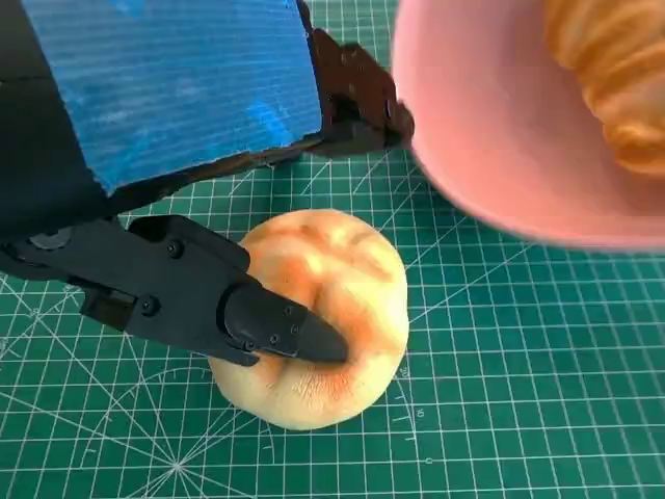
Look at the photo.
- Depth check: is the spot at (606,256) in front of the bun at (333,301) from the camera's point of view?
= nope
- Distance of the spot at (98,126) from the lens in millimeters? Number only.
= 51
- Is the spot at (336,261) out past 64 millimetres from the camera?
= yep
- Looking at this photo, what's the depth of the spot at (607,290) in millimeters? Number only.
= 171
